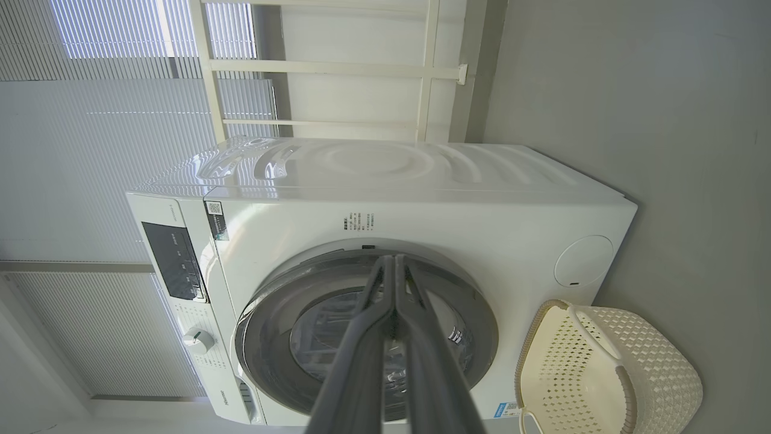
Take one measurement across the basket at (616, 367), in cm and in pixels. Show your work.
Actual span ≈ 27.4 cm
Edge pixels: (517, 367), (692, 367)
Span in the image = 692 - 517 = 175 px
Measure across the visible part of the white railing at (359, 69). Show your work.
Actual span ≈ 86.9 cm
Edge pixels: (201, 71), (466, 68)
Span in the image = √((466 - 201)² + (71 - 68)²) = 265 px
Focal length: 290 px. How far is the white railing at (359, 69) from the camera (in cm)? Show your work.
Distance = focal length · actual span / span in the image = 290 · 86.9 / 265 = 95.1 cm
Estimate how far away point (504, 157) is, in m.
0.616
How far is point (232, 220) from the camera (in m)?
0.429
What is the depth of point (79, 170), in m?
1.121
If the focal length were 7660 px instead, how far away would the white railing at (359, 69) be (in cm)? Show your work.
Distance = focal length · actual span / span in the image = 7660 · 86.9 / 265 = 2511.9 cm
